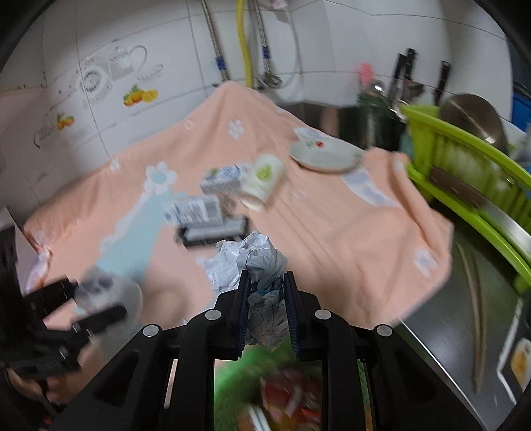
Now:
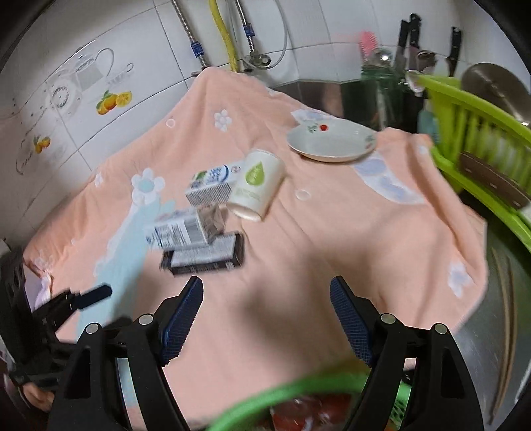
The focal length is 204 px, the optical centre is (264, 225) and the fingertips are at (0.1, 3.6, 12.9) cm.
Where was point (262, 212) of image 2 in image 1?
[267, 203]
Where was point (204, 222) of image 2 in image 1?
[221, 205]
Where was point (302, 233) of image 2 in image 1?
[299, 222]
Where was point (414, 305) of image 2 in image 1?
[386, 279]
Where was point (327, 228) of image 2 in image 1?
[318, 220]
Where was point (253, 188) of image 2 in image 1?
[263, 183]
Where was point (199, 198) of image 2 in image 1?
[212, 189]
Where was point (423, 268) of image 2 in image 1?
[394, 253]
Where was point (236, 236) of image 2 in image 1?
[245, 220]
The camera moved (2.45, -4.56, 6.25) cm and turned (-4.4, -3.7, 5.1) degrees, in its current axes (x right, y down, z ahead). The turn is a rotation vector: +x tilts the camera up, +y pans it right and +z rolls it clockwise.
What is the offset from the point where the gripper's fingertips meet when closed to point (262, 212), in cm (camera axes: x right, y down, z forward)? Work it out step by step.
Match in image 1: (267, 203)
Lens distortion: small
With the camera's turn undone = (267, 203) rotated by (4.4, 3.7, -5.1) degrees = (278, 186)
Shift in y = 186 - 212 = -26 px
Pixels from centre = 186 - 225 = -39 px
Depth = (focal length · move down - pixels from centre · move ahead) / shift = (204 · (-4.56) - (-39) · 6.25) / (-26) = (-930.24 - (-243.75)) / (-26) = -686.49 / (-26) = 26.4 cm
Right of the camera = (x - centre x) · depth / focal length = (262 - 264) · 26.4 / 204 = -0.3 cm
Down from the camera = (y - centre y) · depth / focal length = (212 - 225) · 26.4 / 204 = -1.7 cm
From the fingertips = (right, down, depth) - fingertips = (-0.3, -1.7, 26.4) - (0.1, 3.6, 12.9) = (-0.4, -5.3, 13.5) cm
Would closing now pinch that exact spot? no
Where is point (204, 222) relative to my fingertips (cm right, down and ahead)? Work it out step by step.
Match in image 1: (221, 205)
Lens distortion: small
With the camera's turn undone = (221, 205) rotated by (4.4, 3.7, -5.1) degrees = (232, 193)
Shift in y = 193 - 222 = -29 px
Pixels from centre = 193 - 225 = -32 px
Depth = (focal length · move down - pixels from centre · move ahead) / shift = (204 · (-4.56) - (-32) · 6.25) / (-29) = (-930.24 - (-200)) / (-29) = -730.24 / (-29) = 25.2 cm
Right of the camera ≈ -7.6 cm
Down from the camera ≈ -0.3 cm
From the fingertips = (right, down, depth) - fingertips = (-7.6, -0.3, 25.2) - (0.1, 3.6, 12.9) = (-7.7, -3.9, 12.3) cm
Would closing now pinch that exact spot? no
